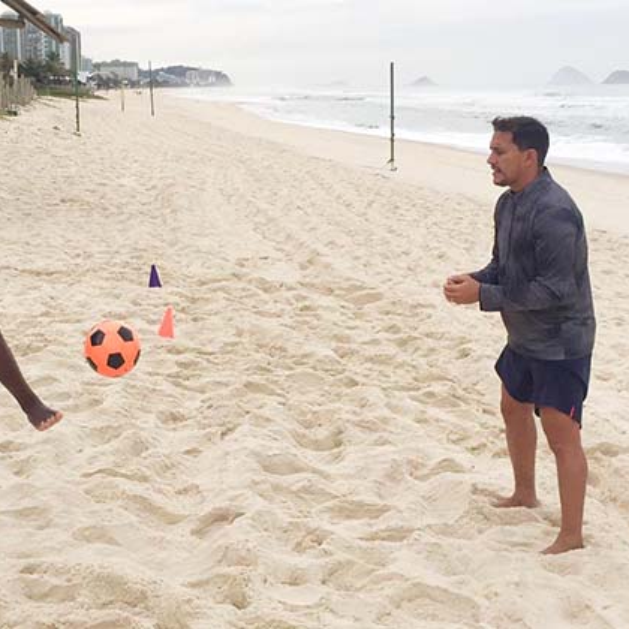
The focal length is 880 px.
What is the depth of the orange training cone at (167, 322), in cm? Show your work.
Opposite edges: (167, 306), (166, 338)
True size ≈ 23.5 cm
Size in the image = sqrt((167 - 166)^2 + (338 - 306)^2) = 32 px
Depth = focal length * true size / size in the image = 880 * 23.5 / 32 = 646.2 cm
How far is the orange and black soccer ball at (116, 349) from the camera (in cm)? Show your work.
Opposite edges: (83, 349), (141, 349)
True size ≈ 27.4 cm
Size in the image = 141 - 83 = 58 px
Depth = focal length * true size / size in the image = 880 * 27.4 / 58 = 415.7 cm
